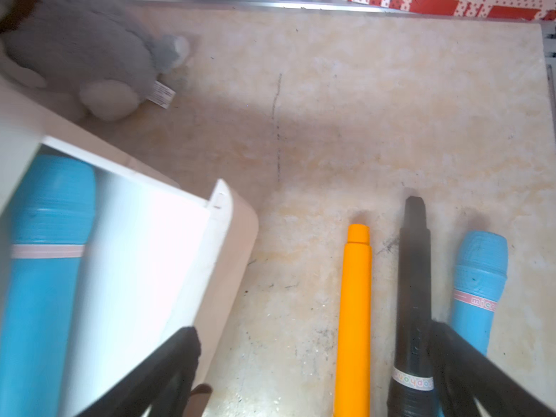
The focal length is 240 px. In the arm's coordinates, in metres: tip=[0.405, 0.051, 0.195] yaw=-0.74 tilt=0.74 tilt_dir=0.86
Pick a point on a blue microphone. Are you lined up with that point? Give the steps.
Blue microphone: pixel (43, 266)
Where the gripper would land if it went straight down: (313, 306)
Gap right in the image ≈ -0.190 m
Gap up in the image ≈ 0.031 m
Image right, in the arm's axes = (cos(yaw), sin(yaw)) = (cos(-0.74), sin(-0.74)) = (0.738, -0.674)
Image up, in the arm's axes = (-sin(yaw), cos(yaw)) = (0.674, 0.738)
Move = gap right × image right + gap up × image up = -0.190 × (0.738, -0.674) + 0.031 × (0.674, 0.738) = (-0.119, 0.151) m
Goal = tip + move = (0.405, 0.051) + (-0.119, 0.151) = (0.286, 0.202) m
Distance to move = √((-0.119)² + 0.151²) = 0.192 m
Lined up (within 0.02 m)? 0.192 ≥ 0.02, so no
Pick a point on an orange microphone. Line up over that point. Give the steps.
Orange microphone: pixel (354, 315)
Where the gripper would land if it went straight down: (313, 306)
Gap right in the image ≈ 0.040 m
Gap up in the image ≈ -0.005 m
Image right, in the arm's axes = (cos(yaw), sin(yaw)) = (cos(-0.74), sin(-0.74)) = (0.738, -0.674)
Image up, in the arm's axes = (-sin(yaw), cos(yaw)) = (0.674, 0.738)
Move = gap right × image right + gap up × image up = 0.040 × (0.738, -0.674) + (-0.005) × (0.674, 0.738) = (0.026, -0.031) m
Goal = tip + move = (0.405, 0.051) + (0.026, -0.031) = (0.431, 0.020) m
Distance to move = √(0.026² + (-0.031)²) = 0.040 m
Already lined up (within 0.02 m)? 0.040 ≥ 0.02, so no
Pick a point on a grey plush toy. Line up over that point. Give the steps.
Grey plush toy: pixel (88, 63)
Where the gripper would land if it went straight down: (313, 306)
Gap right in the image ≈ -0.245 m
Gap up in the image ≈ 0.234 m
Image right, in the arm's axes = (cos(yaw), sin(yaw)) = (cos(-0.74), sin(-0.74)) = (0.738, -0.674)
Image up, in the arm's axes = (-sin(yaw), cos(yaw)) = (0.674, 0.738)
Move = gap right × image right + gap up × image up = -0.245 × (0.738, -0.674) + 0.234 × (0.674, 0.738) = (-0.023, 0.338) m
Goal = tip + move = (0.405, 0.051) + (-0.023, 0.338) = (0.382, 0.389) m
Distance to move = √((-0.023)² + 0.338²) = 0.339 m
Already lined up (within 0.02 m)? 0.339 ≥ 0.02, so no
